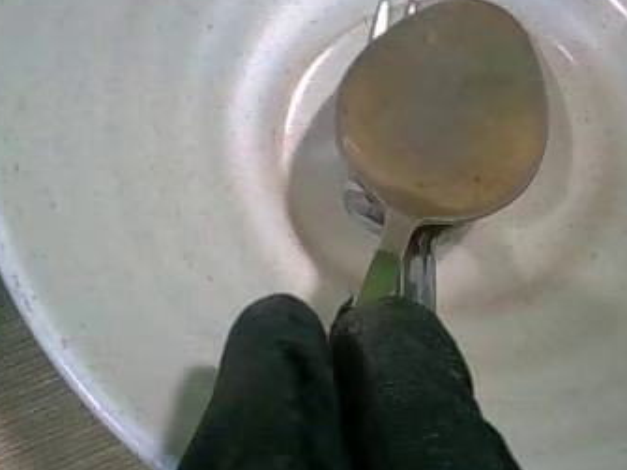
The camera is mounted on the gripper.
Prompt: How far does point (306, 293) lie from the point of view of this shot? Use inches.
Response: Depth: 6.2 in.

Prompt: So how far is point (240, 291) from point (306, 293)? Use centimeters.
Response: That's roughly 1.8 cm.

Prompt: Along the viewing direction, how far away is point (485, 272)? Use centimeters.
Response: I'd say 15.7 cm.

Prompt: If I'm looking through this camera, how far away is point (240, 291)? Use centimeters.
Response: 14.5 cm, roughly.

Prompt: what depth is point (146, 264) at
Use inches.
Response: Maybe 5.2 in.

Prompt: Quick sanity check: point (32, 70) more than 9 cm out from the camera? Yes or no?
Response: Yes

